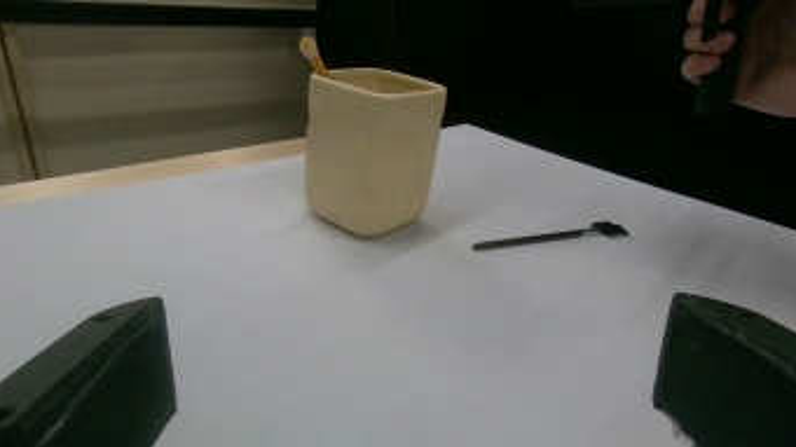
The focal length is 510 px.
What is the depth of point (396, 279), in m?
0.348
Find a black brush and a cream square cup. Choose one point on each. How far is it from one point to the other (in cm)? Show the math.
Black brush: pixel (549, 237), depth ~ 42.7 cm
Cream square cup: pixel (373, 148), depth ~ 35.0 cm
Difference in the image plane ~ 16.0 cm
Depth difference = 42.7 - 35.0 = 7.7 cm
Distance = sqrt(difference in the image plane**2 + depth difference**2) = sqrt(16.0**2 + 7.7**2) = 17.8 cm
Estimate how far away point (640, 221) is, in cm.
48.7
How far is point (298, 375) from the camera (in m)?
0.258
